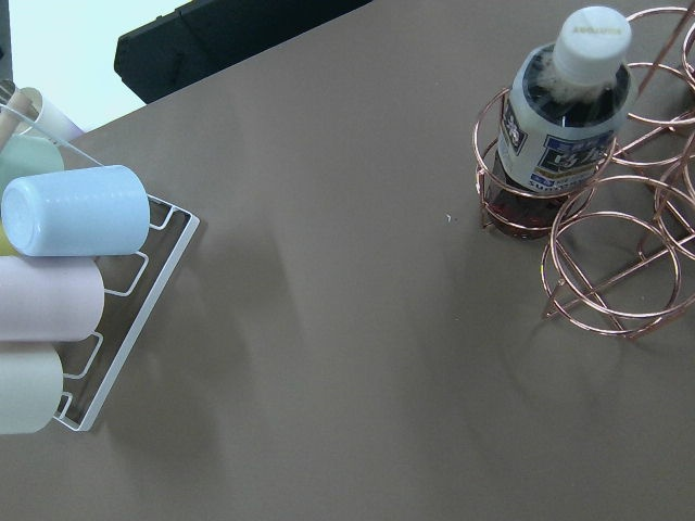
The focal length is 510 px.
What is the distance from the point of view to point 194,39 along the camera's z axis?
561 millimetres

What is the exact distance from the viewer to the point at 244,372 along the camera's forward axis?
448 millimetres

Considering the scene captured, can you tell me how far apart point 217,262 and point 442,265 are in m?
0.214

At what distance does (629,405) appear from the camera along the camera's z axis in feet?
1.202

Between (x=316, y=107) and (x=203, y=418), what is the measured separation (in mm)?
316

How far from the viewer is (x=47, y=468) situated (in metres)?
0.470

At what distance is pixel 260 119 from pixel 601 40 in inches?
14.52

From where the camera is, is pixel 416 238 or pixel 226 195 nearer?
pixel 416 238

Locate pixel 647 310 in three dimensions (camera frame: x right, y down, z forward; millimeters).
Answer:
(227, 36, 382)

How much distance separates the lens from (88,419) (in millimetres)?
466

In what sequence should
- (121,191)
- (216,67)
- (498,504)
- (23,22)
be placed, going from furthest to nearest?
1. (23,22)
2. (216,67)
3. (121,191)
4. (498,504)

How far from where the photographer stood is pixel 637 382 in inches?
14.53

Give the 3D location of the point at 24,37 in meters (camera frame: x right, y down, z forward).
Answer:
(-0.530, -0.371, 0.822)

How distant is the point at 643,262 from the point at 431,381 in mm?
188

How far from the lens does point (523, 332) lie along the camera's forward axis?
1.309ft

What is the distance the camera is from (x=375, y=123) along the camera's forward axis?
19.22 inches

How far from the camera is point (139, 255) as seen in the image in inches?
19.96

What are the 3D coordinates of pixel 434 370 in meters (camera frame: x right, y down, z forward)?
(0.070, 0.087, 0.407)

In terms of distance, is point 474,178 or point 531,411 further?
point 474,178

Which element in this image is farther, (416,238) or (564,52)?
(416,238)

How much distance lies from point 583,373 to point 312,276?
23.5 cm

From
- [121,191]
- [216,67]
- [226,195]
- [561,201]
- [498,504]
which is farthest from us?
[216,67]

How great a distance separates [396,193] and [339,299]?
0.110 meters
